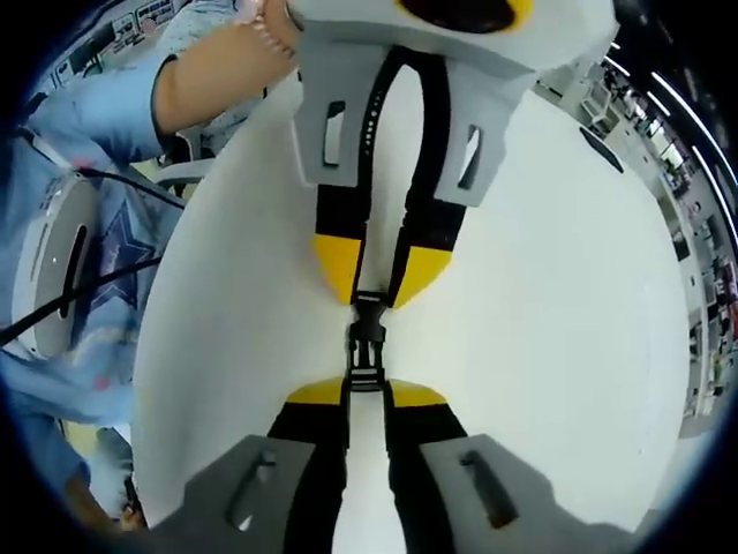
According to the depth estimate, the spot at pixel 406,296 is 11.4 centimetres from the camera.
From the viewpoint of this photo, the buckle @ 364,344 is 13.0 centimetres away.
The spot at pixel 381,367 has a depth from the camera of 13.0 centimetres.
